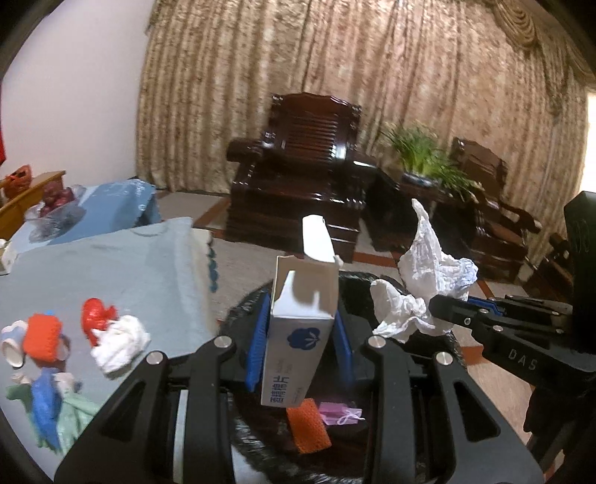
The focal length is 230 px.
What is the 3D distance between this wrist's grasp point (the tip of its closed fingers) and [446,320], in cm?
10.5

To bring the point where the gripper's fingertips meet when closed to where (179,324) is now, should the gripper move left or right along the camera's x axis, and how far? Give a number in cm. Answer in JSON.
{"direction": "left", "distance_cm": 16.0}

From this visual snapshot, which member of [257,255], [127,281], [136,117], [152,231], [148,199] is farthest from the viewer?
[136,117]

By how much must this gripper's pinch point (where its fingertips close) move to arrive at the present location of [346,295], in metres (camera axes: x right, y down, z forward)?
(0.079, 0.052, 0.248)

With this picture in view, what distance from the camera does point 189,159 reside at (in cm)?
197.7

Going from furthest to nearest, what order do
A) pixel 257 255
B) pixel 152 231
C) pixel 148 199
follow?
pixel 257 255, pixel 148 199, pixel 152 231

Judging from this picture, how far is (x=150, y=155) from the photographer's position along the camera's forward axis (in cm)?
194.7

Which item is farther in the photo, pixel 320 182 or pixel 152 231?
pixel 320 182

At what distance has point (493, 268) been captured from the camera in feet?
4.291

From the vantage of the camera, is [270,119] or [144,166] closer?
[270,119]

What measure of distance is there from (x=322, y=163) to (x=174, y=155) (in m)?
1.507

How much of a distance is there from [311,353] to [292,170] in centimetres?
171.3

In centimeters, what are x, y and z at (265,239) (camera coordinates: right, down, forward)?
(-22.5, -2.7, 144.1)

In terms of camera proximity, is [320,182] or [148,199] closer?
[148,199]

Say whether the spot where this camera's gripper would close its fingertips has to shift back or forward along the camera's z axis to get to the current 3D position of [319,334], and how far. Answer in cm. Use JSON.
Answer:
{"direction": "back", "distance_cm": 2.9}

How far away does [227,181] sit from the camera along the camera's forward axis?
2.101 metres

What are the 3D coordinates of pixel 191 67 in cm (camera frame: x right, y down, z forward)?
(-104.9, -169.6, 151.6)

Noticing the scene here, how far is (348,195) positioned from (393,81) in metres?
1.212

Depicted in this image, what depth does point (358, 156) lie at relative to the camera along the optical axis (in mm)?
1187

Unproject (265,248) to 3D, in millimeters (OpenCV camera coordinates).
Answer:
(-214, 28, 1398)

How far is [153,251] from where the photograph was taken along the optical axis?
387mm

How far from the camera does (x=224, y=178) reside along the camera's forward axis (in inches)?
82.11

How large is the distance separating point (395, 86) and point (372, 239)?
1.324 m

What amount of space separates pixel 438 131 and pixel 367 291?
1961 mm

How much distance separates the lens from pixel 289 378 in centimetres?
12.4

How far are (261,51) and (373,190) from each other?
1.577 metres

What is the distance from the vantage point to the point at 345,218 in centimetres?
126.8
